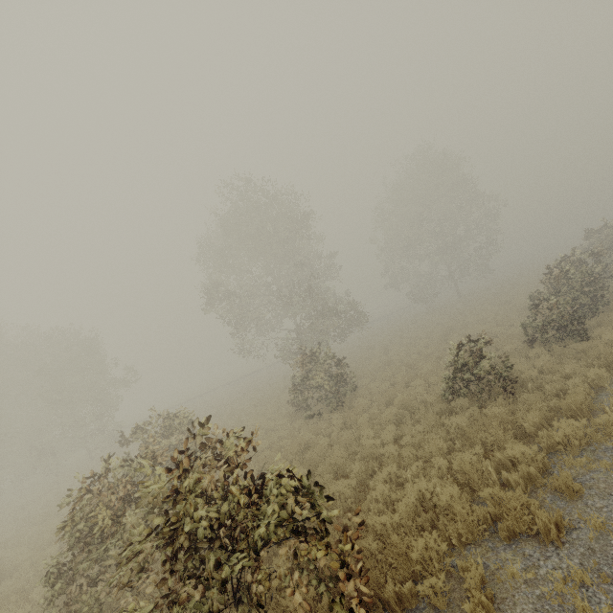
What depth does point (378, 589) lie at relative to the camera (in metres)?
5.12

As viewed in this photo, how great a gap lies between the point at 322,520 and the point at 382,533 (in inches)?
93.3

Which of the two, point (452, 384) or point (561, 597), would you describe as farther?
point (452, 384)

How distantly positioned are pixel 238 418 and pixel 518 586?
19.0m

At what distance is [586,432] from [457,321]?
64.4 ft

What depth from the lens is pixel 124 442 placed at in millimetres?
12242

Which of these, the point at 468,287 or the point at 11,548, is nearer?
the point at 11,548

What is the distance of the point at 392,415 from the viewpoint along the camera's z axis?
11.0 meters

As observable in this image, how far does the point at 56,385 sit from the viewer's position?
2497cm

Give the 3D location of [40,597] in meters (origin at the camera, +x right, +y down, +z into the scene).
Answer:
(-7.57, 8.28, 8.73)

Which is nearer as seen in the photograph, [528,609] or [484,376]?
[528,609]

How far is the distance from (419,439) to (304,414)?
7.84m

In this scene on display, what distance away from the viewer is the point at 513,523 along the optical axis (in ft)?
17.0

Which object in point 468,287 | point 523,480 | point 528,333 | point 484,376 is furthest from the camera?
point 468,287

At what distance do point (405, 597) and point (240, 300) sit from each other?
22900 millimetres

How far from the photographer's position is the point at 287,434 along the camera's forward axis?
1403cm

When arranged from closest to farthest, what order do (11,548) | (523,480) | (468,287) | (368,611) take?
(368,611), (523,480), (11,548), (468,287)

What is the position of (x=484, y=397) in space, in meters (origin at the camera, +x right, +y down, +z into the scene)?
(5.81, 2.96, 10.02)

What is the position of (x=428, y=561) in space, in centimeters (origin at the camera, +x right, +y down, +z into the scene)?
(199, 415, 498)

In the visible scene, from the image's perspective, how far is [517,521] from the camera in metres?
5.12

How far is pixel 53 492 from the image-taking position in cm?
2005

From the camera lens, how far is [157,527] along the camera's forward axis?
4047 millimetres
